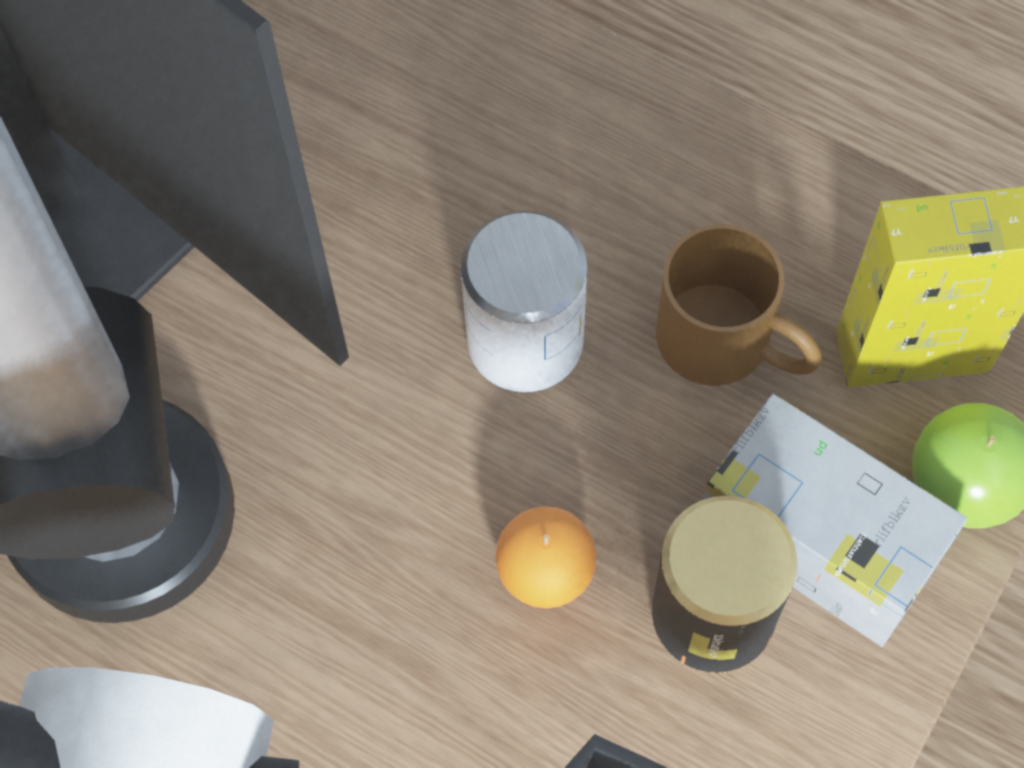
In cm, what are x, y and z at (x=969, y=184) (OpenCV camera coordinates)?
(51.7, -22.5, 205.6)

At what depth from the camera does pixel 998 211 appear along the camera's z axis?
1.003 metres

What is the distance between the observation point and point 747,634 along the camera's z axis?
3.287 feet

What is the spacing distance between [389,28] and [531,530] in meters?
0.401

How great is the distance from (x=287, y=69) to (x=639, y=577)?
0.432 m

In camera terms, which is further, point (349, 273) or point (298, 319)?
point (349, 273)

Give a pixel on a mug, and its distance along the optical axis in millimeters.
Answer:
(726, 295), 1172 millimeters

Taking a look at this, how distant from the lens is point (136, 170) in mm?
1059

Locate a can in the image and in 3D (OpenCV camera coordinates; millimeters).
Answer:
[722, 583], at (114, 108, 985)

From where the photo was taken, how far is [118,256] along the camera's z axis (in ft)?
3.882

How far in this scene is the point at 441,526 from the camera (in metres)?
1.116

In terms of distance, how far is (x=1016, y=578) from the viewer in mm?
1871

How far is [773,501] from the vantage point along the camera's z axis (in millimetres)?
1041

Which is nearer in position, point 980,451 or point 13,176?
point 13,176

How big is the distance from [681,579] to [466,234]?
12.52 inches

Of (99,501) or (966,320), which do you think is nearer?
(99,501)

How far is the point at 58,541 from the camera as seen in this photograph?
0.984 metres

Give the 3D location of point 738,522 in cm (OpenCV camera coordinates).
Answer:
(12.4, 7.6, 99.8)

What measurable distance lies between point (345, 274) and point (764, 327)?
0.915 ft
